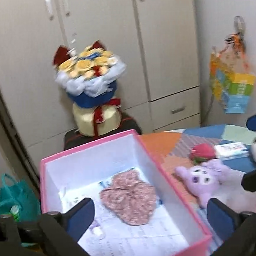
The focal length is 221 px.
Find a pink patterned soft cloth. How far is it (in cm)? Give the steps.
Location: (128, 200)
Opposite edges: (116, 216), (145, 182)
Apparent size = sqrt((145 - 116)**2 + (216 - 182)**2) = 45 px
Real size ~ 8.2 cm
Distance from the camera = focal length * real size / apparent size = 221 * 8.2 / 45 = 40.3 cm
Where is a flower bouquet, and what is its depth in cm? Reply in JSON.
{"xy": [90, 86], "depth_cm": 71.9}
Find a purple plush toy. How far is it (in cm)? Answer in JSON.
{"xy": [202, 177], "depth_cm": 43.0}
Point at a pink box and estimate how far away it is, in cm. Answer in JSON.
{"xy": [177, 192], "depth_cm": 32.1}
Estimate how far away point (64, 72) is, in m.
0.703
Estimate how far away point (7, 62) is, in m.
0.755
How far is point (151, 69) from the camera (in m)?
1.101
